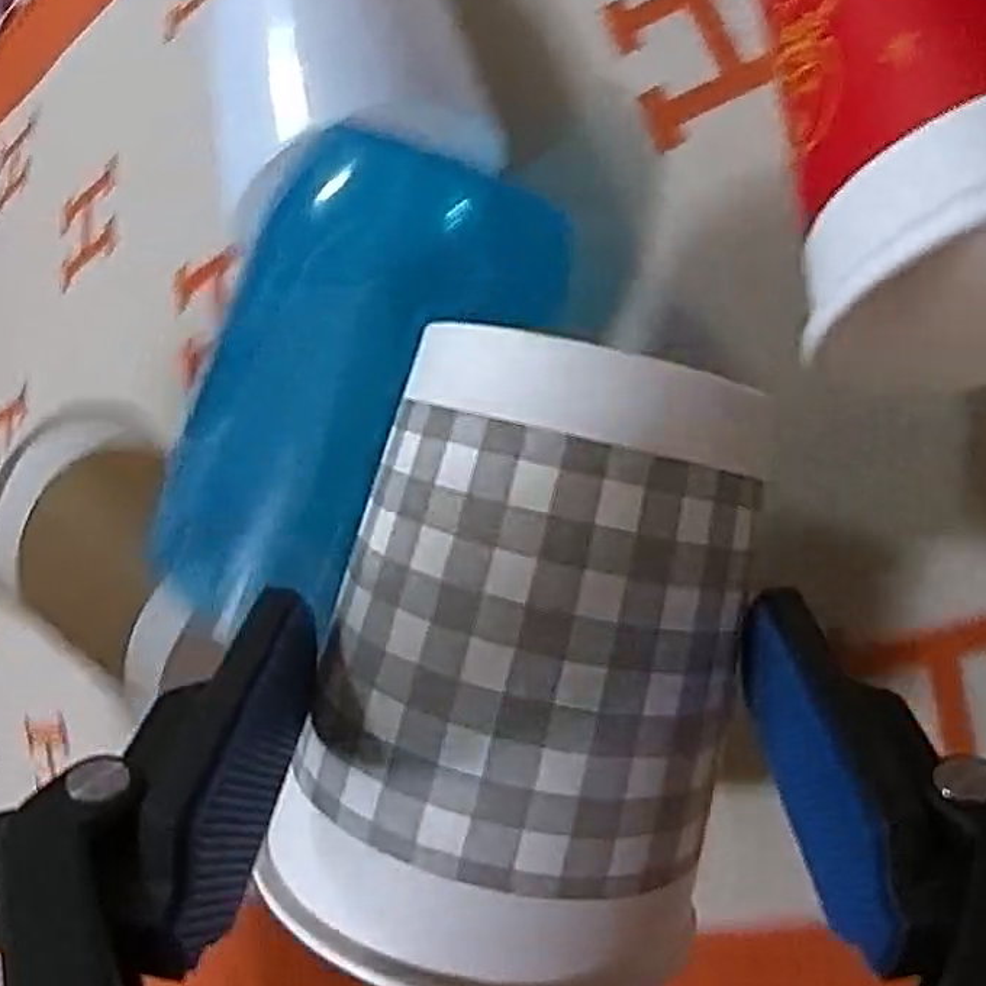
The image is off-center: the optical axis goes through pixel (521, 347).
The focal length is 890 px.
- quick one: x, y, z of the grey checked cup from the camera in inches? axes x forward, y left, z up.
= (4.0, 0.0, -1.4)
